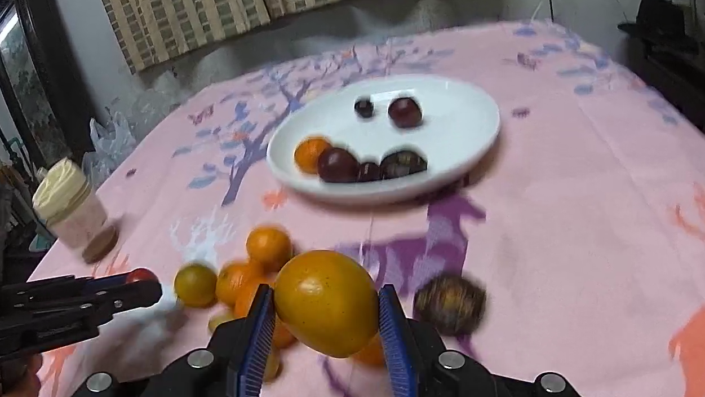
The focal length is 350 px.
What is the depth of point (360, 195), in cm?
28.3
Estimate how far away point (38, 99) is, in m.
1.200
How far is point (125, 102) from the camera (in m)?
1.408
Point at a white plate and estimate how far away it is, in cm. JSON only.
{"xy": [461, 118], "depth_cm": 37.0}
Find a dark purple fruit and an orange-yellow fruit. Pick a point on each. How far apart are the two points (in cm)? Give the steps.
Dark purple fruit: pixel (339, 167), depth ≈ 31.3 cm
Orange-yellow fruit: pixel (326, 299), depth ≈ 11.6 cm
Gap in the image plane ≈ 6.8 cm
Depth gap = 31.3 - 11.6 = 19.7 cm
Straight-line distance = √(gap in the image plane² + depth gap²) = √(6.8² + 19.7²) = 20.8 cm
